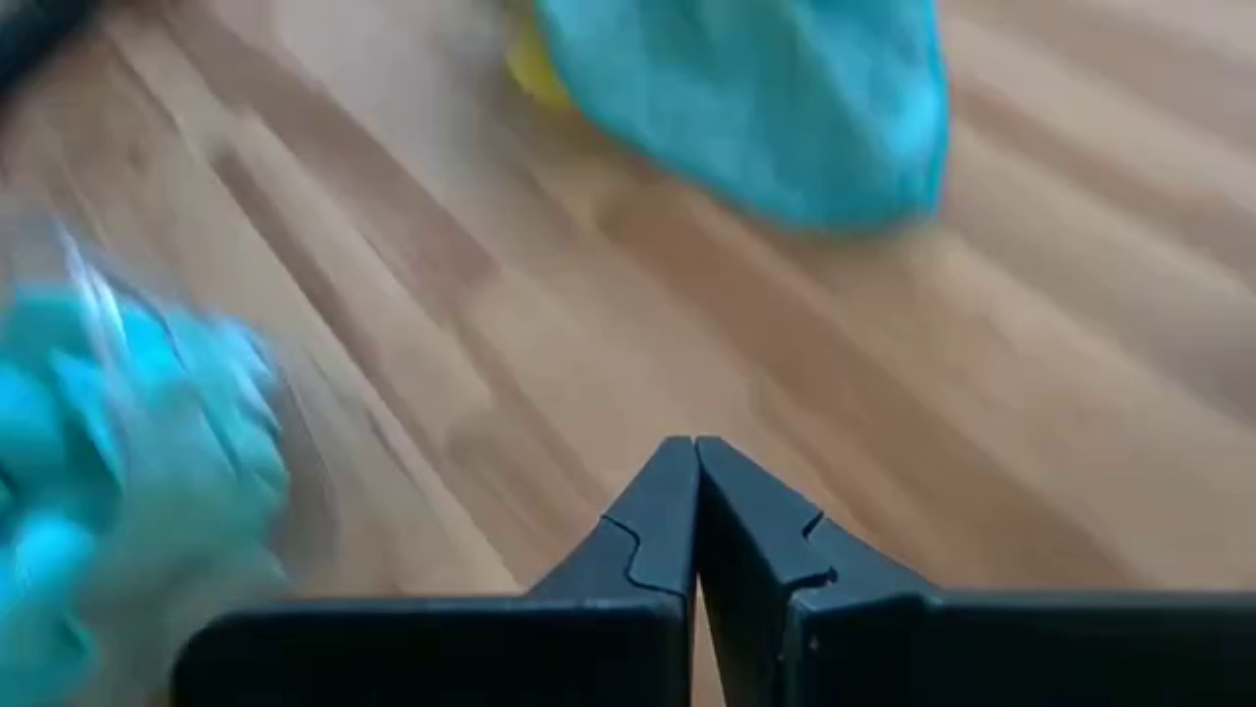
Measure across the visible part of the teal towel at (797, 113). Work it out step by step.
Physical size ≈ 15.8 cm
Edges: (587, 113), (946, 113)
Size in pixels = 946 - 587 = 359 px
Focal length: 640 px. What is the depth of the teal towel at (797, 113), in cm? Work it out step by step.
Depth = focal length * physical size / size in pixels = 640 * 15.8 / 359 = 28.2 cm
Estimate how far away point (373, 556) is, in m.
0.287
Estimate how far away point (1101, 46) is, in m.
0.260
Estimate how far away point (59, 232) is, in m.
0.430
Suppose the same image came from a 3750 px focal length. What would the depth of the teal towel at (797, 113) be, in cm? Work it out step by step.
Depth = focal length * physical size / size in pixels = 3750 * 15.8 / 359 = 165.0 cm
